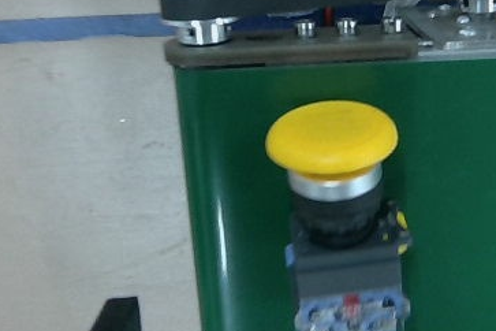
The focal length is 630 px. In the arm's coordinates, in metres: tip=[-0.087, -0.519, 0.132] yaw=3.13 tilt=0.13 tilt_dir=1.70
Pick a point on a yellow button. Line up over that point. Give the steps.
Yellow button: at (332, 140)
Spot straight below the gripper: (317, 234)
Gap right in the image ~ 0.005 m
Gap up in the image ~ 0.030 m
Image right, in the arm's axes = (cos(yaw), sin(yaw)) = (cos(3.13), sin(3.13)) = (-1.000, 0.012)
Image up, in the arm's axes = (-sin(yaw), cos(yaw)) = (-0.012, -1.000)
Move = gap right * image right + gap up * image up = 0.005 * (-1.000, 0.012) + 0.030 * (-0.012, -1.000) = (-0.005, -0.030) m
New position = tip + move = (-0.087, -0.519) + (-0.005, -0.030) = (-0.092, -0.549) m
Distance to move = sqrt((-0.005)**2 + (-0.030)**2) = 0.030 m
Lined up before the move (within 0.02 m)? 0.030 >= 0.02, so no
